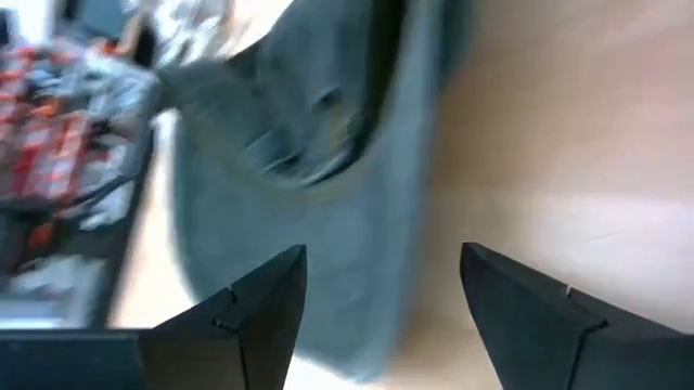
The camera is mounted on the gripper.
Query: How far from the camera would you say the spot at pixel column 432, row 195 is? Report lengths in millimeters.
Result: 146 mm
Query: How far from the camera would you say the spot at pixel column 622, row 287 is? Report lengths in millimeters.
Result: 94 mm
Query: How far from the camera would you say the spot at pixel column 315, row 177 is? Report lengths in millimeters.
Result: 183 mm
Query: How far from the camera would you say the spot at pixel column 183, row 73 is? Report lengths in millimeters.
Result: 218 mm
Query: How far from the camera would you say the spot at pixel column 682, row 125 is? Report lengths in millimeters.
Result: 93 mm
